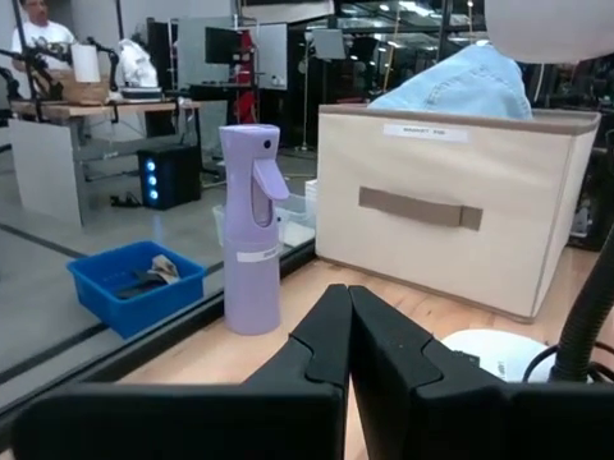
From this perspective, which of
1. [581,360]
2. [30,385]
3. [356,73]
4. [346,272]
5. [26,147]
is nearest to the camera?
[581,360]

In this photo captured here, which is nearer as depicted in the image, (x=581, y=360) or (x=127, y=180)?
(x=581, y=360)

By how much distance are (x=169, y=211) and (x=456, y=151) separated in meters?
3.602

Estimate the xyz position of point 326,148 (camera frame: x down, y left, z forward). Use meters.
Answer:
(-0.106, -0.026, 0.541)

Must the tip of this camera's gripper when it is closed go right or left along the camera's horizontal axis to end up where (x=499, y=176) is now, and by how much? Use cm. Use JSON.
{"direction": "right", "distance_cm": 18.9}

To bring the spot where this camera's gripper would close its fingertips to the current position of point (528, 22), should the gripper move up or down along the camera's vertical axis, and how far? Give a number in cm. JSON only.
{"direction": "up", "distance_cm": 14.1}

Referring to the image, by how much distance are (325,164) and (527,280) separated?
0.278 meters

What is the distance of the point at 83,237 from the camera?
3137 mm

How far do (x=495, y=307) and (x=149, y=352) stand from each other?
374 mm

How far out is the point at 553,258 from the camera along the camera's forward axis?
18.05 inches

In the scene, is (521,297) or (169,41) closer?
(521,297)

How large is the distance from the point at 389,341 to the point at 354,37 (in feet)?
18.047

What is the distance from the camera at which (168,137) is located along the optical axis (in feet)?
13.419

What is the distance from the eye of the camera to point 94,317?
2.099 metres

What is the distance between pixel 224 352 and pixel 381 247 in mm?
245

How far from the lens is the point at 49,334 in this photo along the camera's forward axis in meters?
1.961

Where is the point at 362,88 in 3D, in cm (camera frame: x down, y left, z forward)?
(-171.8, -67.7, 504.6)

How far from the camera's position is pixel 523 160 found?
1.348 feet

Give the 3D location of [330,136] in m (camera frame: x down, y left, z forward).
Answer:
(-0.120, -0.030, 0.531)

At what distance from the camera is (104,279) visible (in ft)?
7.357

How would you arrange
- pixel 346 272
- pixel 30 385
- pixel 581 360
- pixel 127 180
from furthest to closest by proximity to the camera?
pixel 127 180, pixel 30 385, pixel 346 272, pixel 581 360

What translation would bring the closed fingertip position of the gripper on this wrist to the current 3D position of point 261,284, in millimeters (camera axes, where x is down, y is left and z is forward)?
(33, 55, 298)

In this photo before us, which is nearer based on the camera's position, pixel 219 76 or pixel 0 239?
pixel 0 239

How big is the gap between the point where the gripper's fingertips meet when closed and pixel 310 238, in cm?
51.4

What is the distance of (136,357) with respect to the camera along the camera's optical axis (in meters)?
0.367

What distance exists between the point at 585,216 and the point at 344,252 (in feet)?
1.379

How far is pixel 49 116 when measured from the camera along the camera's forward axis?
369.1 centimetres
